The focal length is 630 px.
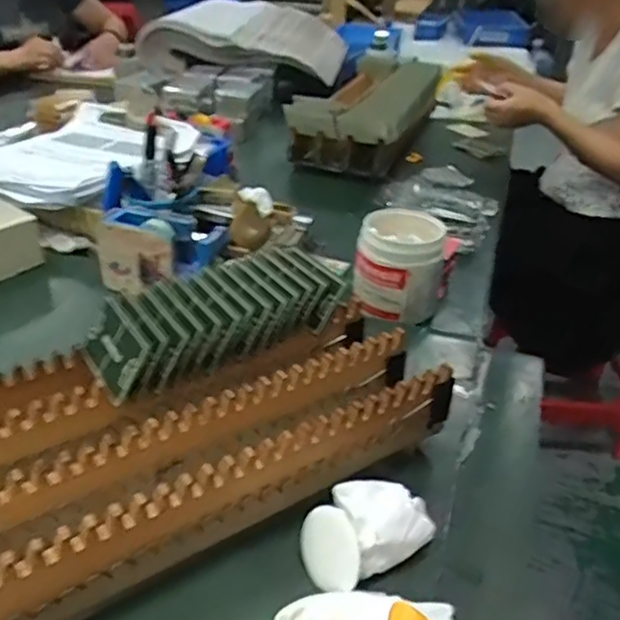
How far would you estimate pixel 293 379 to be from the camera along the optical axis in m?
0.465

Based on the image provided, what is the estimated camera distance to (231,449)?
0.442 meters

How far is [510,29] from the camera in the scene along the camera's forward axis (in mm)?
1821

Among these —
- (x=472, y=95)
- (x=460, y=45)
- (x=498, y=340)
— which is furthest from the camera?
(x=460, y=45)

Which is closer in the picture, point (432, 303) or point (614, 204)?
point (432, 303)

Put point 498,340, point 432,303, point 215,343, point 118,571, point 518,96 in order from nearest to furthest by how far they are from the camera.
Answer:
point 118,571, point 215,343, point 432,303, point 518,96, point 498,340

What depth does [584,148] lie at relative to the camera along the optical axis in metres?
1.210

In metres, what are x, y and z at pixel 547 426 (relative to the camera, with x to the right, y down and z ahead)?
(0.606, 0.297, 1.602)

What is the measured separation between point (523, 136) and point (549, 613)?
0.935 metres

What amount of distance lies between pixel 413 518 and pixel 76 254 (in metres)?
0.546

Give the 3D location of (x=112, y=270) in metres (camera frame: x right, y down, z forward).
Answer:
(-0.212, -0.043, 0.673)

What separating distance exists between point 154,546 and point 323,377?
17.2cm

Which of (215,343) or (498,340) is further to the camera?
(498,340)

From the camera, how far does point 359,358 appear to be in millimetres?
490

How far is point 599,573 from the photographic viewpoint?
4.296 ft

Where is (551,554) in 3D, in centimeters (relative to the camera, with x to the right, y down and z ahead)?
(51.3, 51.9, 133.4)

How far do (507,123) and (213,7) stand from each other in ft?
2.115

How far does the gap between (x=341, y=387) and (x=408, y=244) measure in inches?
8.88

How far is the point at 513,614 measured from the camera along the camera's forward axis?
1.197 meters

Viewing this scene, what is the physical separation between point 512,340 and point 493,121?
55.5cm

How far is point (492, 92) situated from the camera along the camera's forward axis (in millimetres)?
1235

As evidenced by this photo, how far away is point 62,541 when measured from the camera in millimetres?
333

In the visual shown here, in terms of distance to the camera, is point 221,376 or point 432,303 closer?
point 221,376
